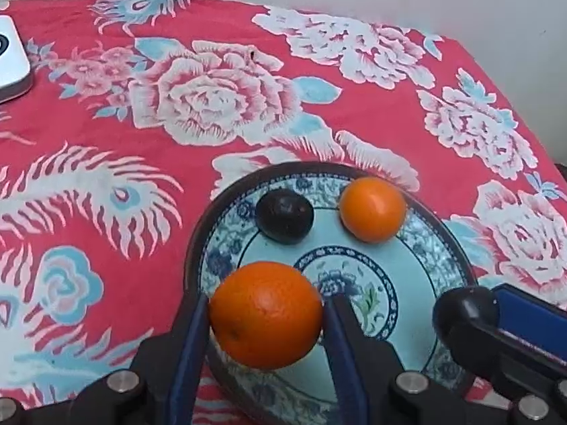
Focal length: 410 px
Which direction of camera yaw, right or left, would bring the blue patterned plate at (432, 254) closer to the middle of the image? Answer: right
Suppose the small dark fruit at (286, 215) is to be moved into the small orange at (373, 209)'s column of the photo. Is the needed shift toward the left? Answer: no
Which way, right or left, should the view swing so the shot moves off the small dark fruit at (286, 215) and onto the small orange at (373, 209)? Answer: right
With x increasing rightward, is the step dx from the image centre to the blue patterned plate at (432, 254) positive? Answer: yes
